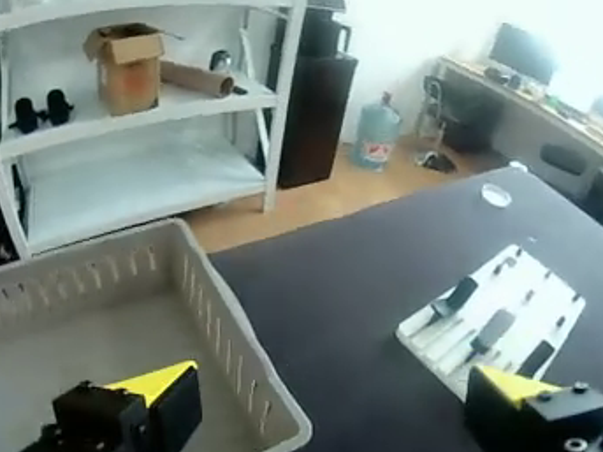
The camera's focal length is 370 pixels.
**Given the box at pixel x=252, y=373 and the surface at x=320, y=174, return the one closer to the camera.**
The box at pixel x=252, y=373.

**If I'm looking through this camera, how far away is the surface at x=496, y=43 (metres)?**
2.339 m.

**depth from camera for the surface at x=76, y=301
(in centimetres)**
32.7 cm.

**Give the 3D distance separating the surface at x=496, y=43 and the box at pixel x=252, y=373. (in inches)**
118.7 in.

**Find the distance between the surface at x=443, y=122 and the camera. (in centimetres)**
235.9 cm.

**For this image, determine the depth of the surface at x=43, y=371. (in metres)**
0.270 m.

